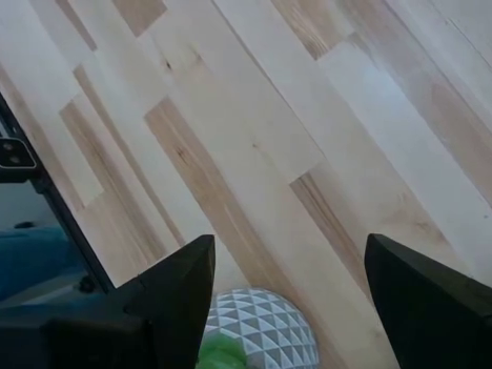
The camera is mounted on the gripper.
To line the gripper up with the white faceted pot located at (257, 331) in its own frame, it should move 1 centimeter to the left and 13 centimeters down.
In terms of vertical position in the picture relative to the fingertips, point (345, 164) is further up.
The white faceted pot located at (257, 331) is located 16 centimeters from the end effector's fingertips.
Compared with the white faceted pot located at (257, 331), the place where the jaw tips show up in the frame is higher.
